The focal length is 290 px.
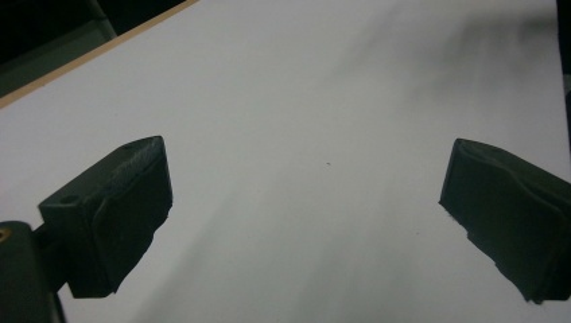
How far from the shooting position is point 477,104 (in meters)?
0.220

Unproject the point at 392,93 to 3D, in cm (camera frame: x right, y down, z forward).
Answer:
(8.9, -5.7, 24.3)

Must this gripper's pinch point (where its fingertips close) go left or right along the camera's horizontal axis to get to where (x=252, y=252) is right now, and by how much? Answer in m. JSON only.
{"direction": "left", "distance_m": 0.028}

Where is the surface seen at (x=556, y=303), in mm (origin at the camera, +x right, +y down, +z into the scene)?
(112, 58, 120)

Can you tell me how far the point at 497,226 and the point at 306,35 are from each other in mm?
326

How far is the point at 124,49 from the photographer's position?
40.5cm

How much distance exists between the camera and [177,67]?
339 mm

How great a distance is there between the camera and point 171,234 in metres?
0.173

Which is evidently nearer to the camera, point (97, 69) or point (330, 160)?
point (330, 160)

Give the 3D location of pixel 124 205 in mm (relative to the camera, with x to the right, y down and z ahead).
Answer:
(-38, 10, 69)

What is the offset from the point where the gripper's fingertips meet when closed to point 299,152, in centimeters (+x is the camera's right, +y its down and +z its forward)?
(0.0, -0.8, 9.6)

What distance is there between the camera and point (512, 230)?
0.069 metres

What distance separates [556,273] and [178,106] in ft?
0.909

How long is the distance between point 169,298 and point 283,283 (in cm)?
5.8

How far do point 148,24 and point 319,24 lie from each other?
337 millimetres

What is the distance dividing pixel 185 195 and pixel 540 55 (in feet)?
1.047

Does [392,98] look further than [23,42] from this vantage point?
No

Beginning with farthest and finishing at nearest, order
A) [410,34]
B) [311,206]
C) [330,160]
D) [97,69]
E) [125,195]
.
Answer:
[97,69]
[410,34]
[330,160]
[311,206]
[125,195]

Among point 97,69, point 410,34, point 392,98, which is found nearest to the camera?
point 392,98

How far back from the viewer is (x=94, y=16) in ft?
4.892

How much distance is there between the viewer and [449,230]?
151mm

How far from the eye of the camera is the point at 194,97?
0.931 feet

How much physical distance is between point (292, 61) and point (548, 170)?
0.231 metres

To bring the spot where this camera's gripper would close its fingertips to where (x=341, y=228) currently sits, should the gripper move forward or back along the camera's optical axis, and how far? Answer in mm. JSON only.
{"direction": "forward", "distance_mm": 49}

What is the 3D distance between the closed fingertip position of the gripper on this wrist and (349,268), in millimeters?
64

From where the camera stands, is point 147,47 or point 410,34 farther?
point 147,47

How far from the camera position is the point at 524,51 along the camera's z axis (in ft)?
0.864
